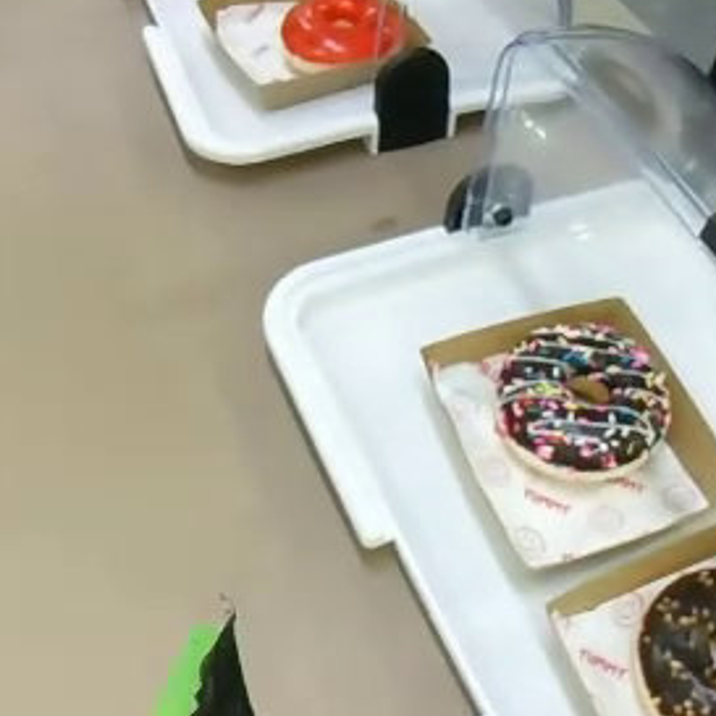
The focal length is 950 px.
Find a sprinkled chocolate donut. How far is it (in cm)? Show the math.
Location: (583, 394)
Endpoints: (499, 401), (667, 401)
Apparent size = 667 - 499 = 168 px
Real size ≈ 8.9 cm
Depth = focal length × real size / apparent size = 950 × 8.9 / 168 = 50.3 cm
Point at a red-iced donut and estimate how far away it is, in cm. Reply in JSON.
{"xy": [339, 27], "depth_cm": 67.4}
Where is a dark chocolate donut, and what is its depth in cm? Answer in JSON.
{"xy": [706, 622], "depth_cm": 43.5}
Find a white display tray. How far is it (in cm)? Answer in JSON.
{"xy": [352, 316], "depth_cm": 54.3}
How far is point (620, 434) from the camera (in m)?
0.483
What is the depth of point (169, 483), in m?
0.480
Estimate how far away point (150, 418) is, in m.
0.502
